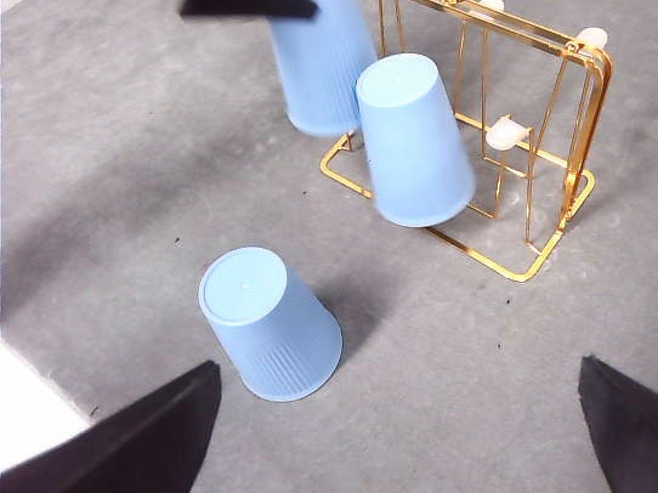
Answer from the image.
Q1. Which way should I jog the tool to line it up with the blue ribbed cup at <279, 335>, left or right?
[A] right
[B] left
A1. [B]

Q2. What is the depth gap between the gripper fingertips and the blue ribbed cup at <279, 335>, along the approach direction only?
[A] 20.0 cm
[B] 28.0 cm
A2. [A]

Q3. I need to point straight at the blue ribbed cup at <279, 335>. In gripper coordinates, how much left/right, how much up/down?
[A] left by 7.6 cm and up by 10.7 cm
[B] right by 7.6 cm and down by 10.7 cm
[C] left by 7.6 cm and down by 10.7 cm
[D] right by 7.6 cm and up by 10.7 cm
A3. [C]

